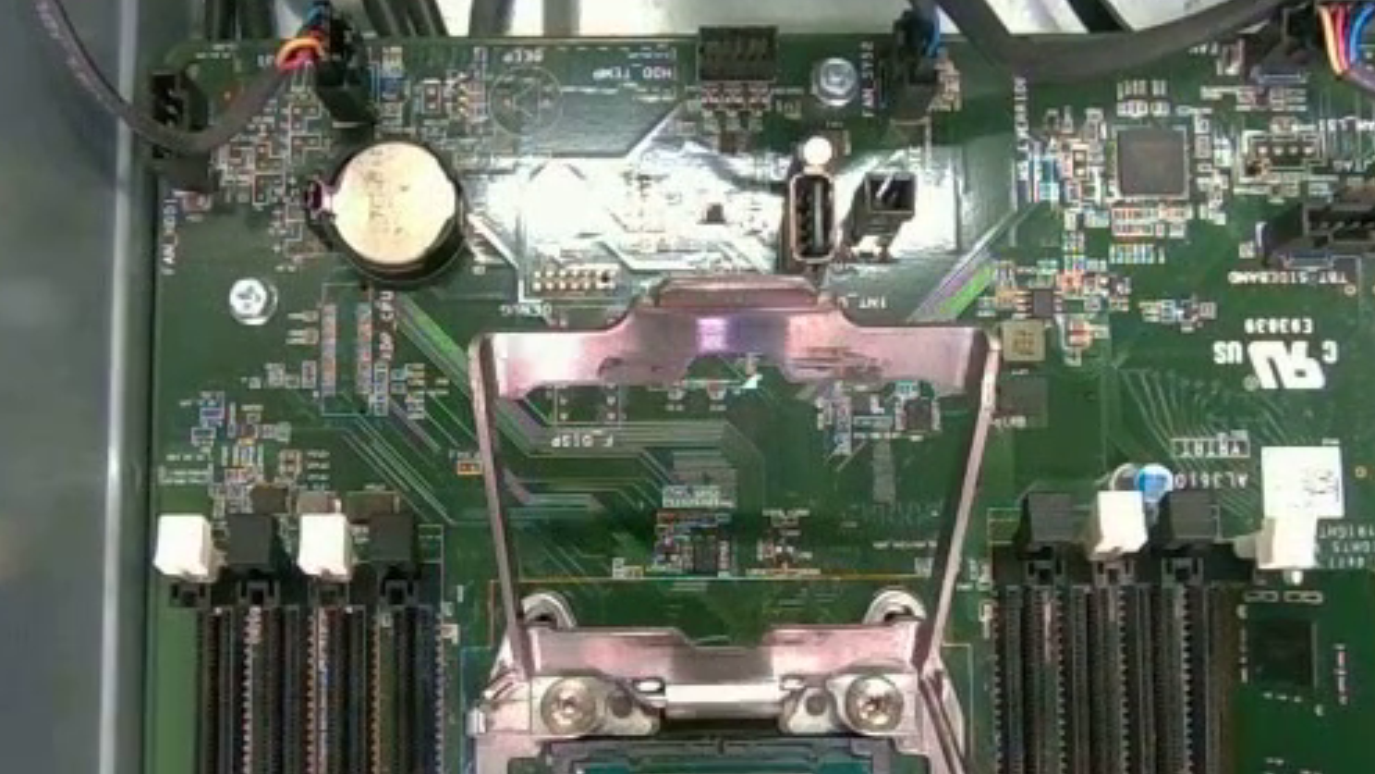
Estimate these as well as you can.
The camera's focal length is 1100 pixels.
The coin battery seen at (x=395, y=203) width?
2.2 centimeters
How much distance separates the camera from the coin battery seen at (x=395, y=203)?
17.2 centimeters
